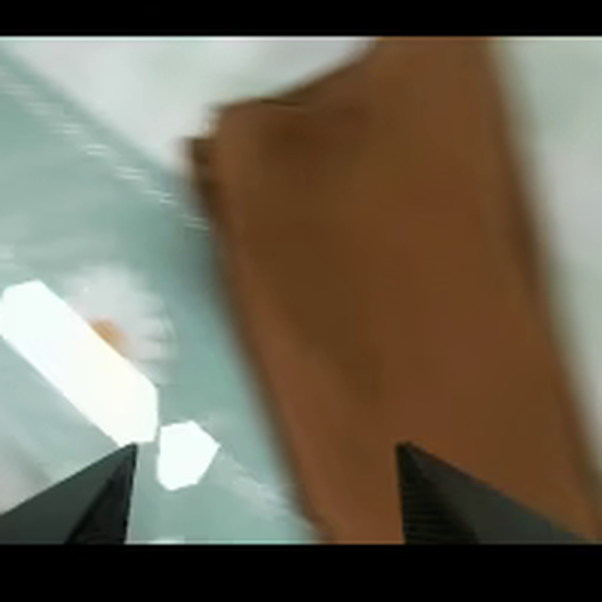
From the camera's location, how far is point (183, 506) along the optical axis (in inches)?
19.39

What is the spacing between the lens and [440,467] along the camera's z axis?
17.6cm

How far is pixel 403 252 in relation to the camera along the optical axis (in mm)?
386

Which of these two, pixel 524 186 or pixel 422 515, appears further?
pixel 524 186

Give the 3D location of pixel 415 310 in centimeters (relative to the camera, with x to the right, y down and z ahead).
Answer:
(6.3, 0.5, 38.6)

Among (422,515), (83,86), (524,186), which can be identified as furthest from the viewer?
(83,86)

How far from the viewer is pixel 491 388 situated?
0.370 metres

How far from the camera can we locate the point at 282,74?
0.409m

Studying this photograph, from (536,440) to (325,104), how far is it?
0.706 ft

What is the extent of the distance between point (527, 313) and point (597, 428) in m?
0.064

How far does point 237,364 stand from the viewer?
0.454 metres

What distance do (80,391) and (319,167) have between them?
26.8 centimetres

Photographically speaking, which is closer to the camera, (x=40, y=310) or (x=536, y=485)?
(x=536, y=485)

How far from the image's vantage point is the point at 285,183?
16.32 inches

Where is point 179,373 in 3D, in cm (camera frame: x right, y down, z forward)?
(-8.5, 5.1, 48.1)

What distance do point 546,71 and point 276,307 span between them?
193mm

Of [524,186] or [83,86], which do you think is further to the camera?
[83,86]

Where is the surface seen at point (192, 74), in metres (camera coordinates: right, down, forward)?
(-0.069, -0.144, 0.444)

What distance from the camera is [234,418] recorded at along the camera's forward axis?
1.514 feet

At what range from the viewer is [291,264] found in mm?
421

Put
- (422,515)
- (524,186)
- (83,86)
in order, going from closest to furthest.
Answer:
(422,515) < (524,186) < (83,86)

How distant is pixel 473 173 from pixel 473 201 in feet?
0.045

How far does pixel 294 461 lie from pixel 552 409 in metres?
0.162
